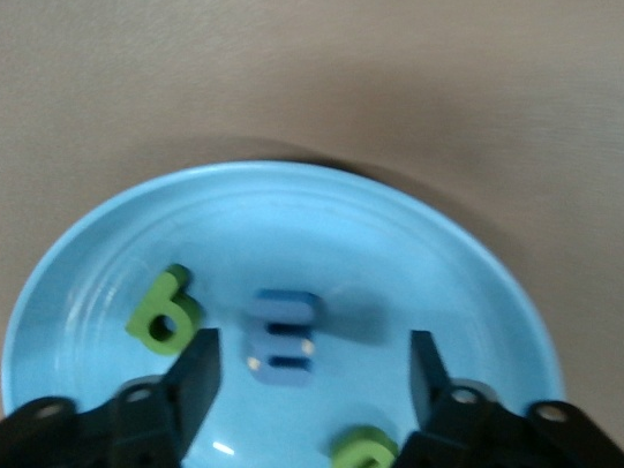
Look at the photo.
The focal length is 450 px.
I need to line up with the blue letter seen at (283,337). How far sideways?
Left: 1.1 centimetres.
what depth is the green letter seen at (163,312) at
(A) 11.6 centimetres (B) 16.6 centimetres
B
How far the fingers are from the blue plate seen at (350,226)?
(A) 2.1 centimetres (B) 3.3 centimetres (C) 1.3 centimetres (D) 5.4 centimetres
D
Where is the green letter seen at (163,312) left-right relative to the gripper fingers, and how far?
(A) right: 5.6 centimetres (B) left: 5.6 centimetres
B
